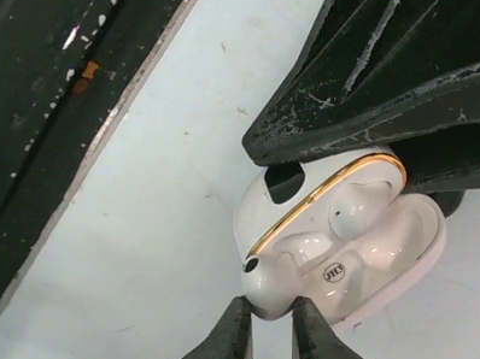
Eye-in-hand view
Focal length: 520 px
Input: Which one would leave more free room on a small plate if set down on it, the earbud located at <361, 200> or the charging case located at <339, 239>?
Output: the earbud
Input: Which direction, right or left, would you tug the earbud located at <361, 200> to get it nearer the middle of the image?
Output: left
